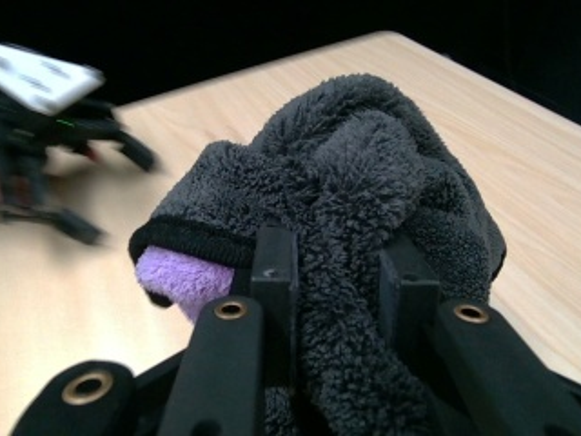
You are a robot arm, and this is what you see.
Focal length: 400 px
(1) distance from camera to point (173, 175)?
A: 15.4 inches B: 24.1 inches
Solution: A
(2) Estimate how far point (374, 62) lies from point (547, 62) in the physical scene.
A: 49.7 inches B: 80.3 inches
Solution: A
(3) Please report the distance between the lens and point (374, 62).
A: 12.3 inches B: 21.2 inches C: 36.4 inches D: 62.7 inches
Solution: B
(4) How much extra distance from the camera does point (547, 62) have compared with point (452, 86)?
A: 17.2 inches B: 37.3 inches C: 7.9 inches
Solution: B
